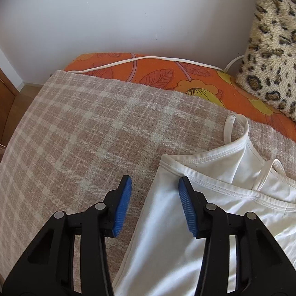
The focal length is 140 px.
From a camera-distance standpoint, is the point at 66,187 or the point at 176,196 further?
the point at 66,187

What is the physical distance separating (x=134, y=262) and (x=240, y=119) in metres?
0.19

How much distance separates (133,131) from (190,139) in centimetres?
6.2

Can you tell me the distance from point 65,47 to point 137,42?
301 millimetres

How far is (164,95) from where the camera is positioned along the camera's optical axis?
16.8 centimetres

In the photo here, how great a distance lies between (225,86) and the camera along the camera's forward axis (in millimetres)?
173

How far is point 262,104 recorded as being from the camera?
0.511ft

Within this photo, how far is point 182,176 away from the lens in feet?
0.38

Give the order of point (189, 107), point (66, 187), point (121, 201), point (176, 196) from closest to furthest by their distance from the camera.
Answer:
point (121, 201) < point (176, 196) < point (66, 187) < point (189, 107)

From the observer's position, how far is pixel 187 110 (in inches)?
6.18

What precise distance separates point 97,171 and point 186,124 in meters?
0.11

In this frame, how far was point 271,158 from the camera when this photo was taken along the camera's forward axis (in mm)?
124

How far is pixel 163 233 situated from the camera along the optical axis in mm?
107

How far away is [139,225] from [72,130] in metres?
0.14

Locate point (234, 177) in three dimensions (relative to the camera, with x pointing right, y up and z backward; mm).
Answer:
(80, -28, -112)

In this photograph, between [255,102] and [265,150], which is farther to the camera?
[255,102]

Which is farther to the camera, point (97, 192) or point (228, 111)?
point (228, 111)

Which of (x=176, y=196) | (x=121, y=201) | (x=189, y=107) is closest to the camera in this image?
(x=121, y=201)

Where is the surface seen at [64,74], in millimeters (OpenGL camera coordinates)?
(-168, 144, -218)

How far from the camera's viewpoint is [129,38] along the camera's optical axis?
9.97 inches

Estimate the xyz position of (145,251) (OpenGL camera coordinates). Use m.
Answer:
(-0.004, -0.091, -0.099)

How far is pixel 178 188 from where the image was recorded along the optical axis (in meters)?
0.12

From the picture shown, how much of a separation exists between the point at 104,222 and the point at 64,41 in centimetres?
54.3
